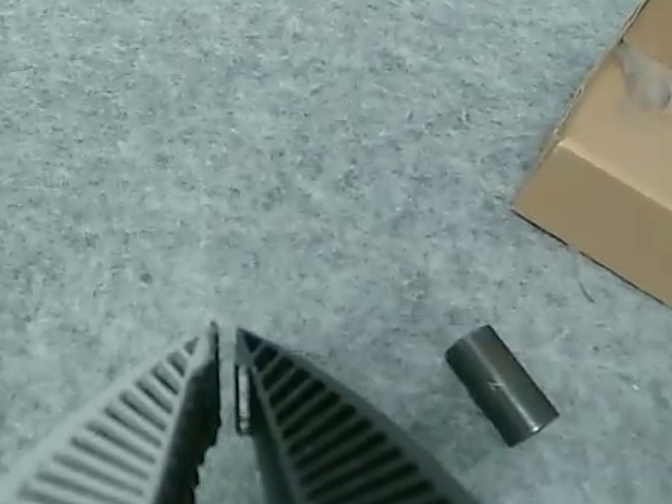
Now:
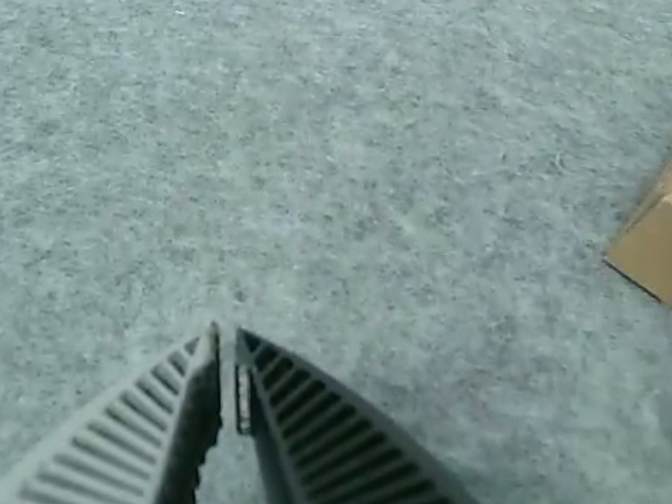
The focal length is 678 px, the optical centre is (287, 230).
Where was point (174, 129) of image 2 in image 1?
[70, 113]
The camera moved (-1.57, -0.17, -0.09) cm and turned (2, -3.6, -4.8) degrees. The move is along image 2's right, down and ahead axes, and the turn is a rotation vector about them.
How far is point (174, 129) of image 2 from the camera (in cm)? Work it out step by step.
Same point in image 1: (70, 113)
Lens distortion: small
Corrected for the turn = (70, 113) rotated by (-2, 3.6, 4.8) degrees = (126, 123)
Shift in x = 126 - 174 = -48 px
Pixels from centre = 126 - 287 = -161 px
Depth = (focal length · move right - pixels from centre · move ahead) / shift = (678 · (-1.57) - (-161) · (-0.09)) / (-48) = (-1064.46 - 14.49) / (-48) = -1078.95 / (-48) = 22.5 cm
